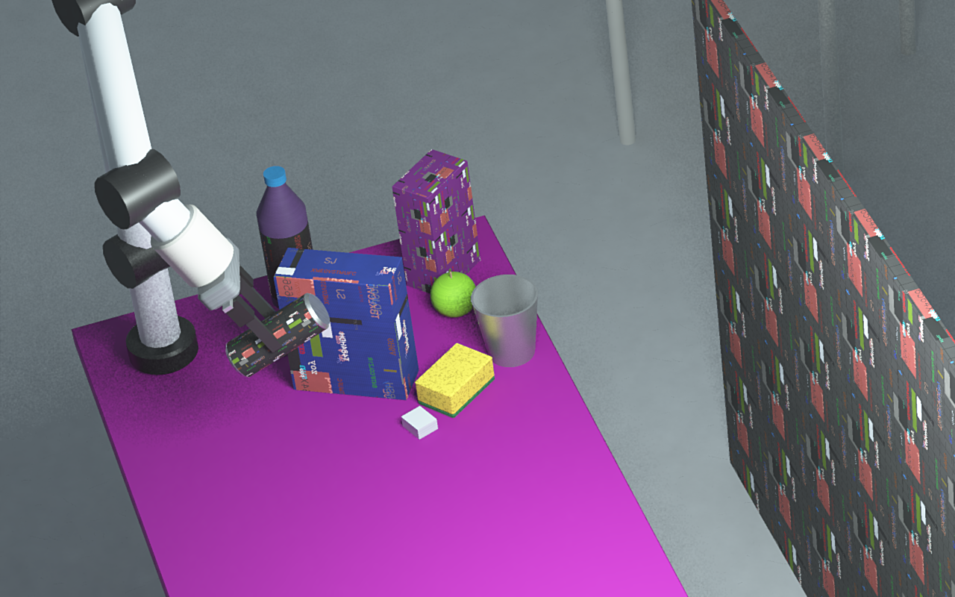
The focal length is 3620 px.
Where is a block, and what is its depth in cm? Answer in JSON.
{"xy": [419, 422], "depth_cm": 476.7}
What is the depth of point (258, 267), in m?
6.078
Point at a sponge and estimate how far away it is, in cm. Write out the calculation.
Pixel: (455, 380)
Endpoints: (426, 407), (483, 353)
Size in the image = √((483 - 426)² + (407 - 353)²) = 79 px
Actual size ≈ 10.5 cm
Depth = focal length · actual size / size in the image = 3620 · 10.5 / 79 = 481.1 cm
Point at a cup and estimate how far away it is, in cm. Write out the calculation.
Pixel: (507, 318)
Endpoints: (504, 274), (504, 366)
Size in the image = 366 - 274 = 92 px
Actual size ≈ 12.3 cm
Depth = focal length · actual size / size in the image = 3620 · 12.3 / 92 = 484.0 cm
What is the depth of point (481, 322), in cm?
481.9
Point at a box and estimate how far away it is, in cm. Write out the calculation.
Pixel: (436, 219)
Endpoints: (426, 153), (443, 273)
Size in the image = √((443 - 426)² + (273 - 153)²) = 121 px
Actual size ≈ 16.7 cm
Depth = focal length · actual size / size in the image = 3620 · 16.7 / 121 = 499.6 cm
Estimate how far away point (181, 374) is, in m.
4.923
